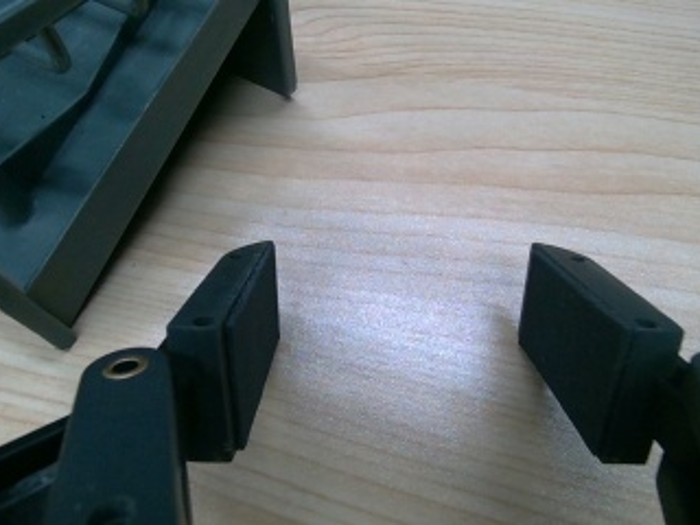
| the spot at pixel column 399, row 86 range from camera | 5.8 inches |
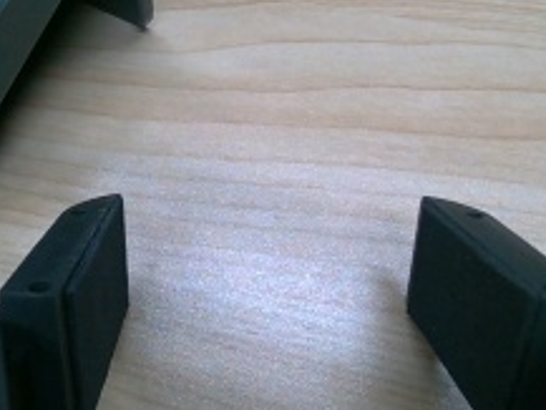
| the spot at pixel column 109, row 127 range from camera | 4.9 inches |
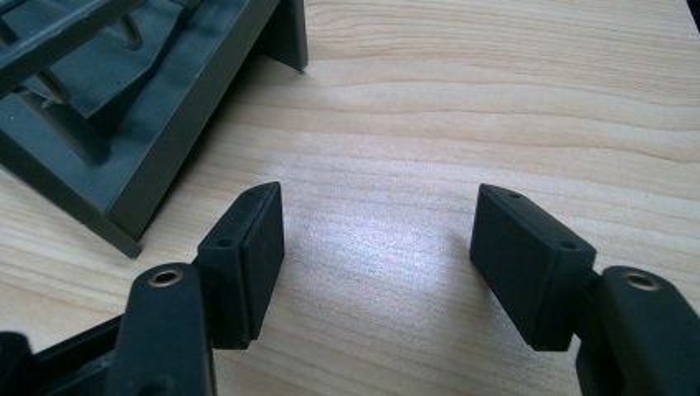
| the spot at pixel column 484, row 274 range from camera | 3.8 inches |
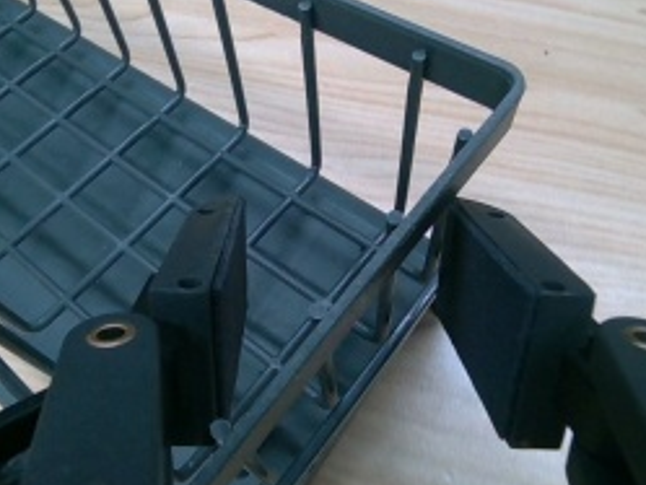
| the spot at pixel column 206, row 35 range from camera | 10.3 inches |
